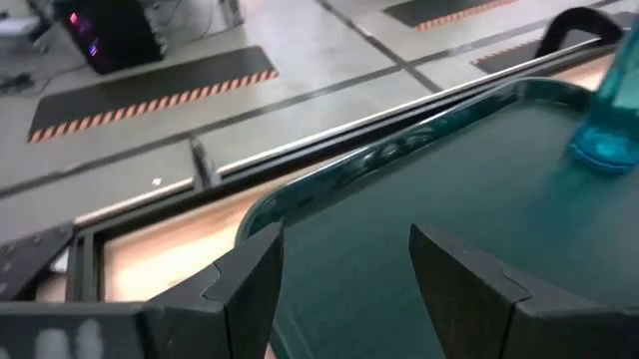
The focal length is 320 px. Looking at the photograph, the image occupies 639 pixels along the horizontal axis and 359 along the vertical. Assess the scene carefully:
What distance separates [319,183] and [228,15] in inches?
107.44

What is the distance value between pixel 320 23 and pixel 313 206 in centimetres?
269.3

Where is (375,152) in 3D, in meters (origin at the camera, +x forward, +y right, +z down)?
(0.357, 0.060, -0.033)

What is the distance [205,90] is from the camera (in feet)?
6.676

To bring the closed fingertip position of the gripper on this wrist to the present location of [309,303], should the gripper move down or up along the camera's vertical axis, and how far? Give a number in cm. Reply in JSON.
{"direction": "down", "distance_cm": 8.1}

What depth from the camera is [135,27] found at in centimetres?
216.9

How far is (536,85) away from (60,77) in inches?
111.10

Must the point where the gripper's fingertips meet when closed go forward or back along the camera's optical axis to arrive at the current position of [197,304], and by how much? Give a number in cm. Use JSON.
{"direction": "back", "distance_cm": 5.5}

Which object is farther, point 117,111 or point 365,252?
point 117,111

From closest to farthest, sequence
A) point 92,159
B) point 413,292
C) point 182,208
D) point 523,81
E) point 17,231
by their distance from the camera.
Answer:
point 413,292
point 182,208
point 523,81
point 17,231
point 92,159

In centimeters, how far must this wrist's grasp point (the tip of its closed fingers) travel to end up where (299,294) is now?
17.9

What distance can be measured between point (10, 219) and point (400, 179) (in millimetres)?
1779

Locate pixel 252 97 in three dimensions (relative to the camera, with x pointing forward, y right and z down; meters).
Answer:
(1.968, -0.424, -0.517)

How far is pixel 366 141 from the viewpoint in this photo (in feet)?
1.275

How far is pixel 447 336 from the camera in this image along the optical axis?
0.269 feet

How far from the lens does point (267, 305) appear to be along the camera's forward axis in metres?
0.083

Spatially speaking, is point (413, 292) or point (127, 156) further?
point (127, 156)

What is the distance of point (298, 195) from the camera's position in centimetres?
33.0

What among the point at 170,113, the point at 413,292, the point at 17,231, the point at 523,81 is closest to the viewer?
the point at 413,292

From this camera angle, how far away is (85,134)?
1.774 meters

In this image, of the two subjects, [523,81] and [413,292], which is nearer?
[413,292]

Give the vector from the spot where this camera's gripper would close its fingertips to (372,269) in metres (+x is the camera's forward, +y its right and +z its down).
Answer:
(0.173, 0.035, 0.058)

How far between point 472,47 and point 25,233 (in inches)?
110.26

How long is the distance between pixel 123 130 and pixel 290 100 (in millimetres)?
951

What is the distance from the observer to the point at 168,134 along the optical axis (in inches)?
68.96

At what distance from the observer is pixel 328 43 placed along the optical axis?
2.427 metres

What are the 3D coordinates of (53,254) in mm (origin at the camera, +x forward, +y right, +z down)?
(285, -239, 65)
